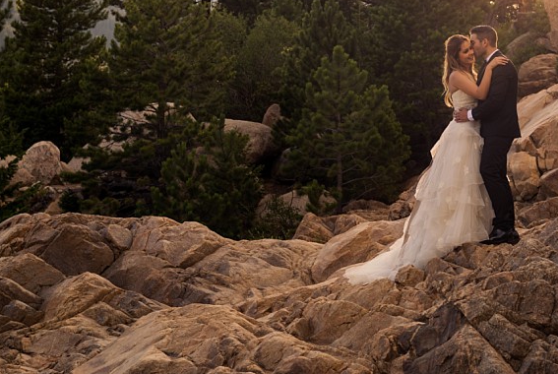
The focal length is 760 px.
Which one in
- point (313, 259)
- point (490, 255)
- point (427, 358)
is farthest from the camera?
point (313, 259)

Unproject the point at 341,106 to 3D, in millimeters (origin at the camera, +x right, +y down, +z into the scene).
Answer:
(1878, -2392, 22458)

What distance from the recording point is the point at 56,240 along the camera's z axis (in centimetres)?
1046

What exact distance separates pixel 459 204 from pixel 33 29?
26220 millimetres

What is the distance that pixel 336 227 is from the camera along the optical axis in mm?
14206

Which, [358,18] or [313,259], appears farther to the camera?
[358,18]

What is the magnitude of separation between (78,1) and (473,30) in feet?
85.9

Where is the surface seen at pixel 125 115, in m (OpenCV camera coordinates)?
(-4.95, -2.33, 24.95)

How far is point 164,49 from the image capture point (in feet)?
78.9

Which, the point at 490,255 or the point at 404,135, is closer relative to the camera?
the point at 490,255

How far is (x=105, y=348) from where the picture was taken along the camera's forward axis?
819 centimetres

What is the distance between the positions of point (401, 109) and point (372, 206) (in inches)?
192

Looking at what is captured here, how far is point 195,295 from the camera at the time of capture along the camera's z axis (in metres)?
9.70

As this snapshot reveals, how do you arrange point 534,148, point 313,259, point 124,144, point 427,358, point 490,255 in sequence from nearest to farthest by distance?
point 427,358
point 490,255
point 313,259
point 534,148
point 124,144

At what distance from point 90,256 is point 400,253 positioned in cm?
423

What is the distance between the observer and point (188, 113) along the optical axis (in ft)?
78.9

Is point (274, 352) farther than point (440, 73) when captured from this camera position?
No

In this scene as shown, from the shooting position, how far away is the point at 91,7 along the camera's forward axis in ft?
105

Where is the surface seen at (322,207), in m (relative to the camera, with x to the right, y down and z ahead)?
(1.25, 0.57, 21.84)

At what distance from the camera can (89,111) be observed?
951 inches

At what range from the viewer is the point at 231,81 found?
104ft

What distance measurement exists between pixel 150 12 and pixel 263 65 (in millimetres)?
9038

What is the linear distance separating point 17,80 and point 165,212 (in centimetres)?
1288
